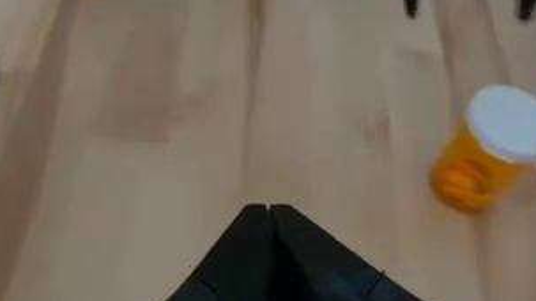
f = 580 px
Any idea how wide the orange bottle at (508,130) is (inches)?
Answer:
about 1.4 in
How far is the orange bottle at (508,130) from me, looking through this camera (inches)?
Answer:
about 11.3 in
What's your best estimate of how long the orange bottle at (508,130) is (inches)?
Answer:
about 2.9 in
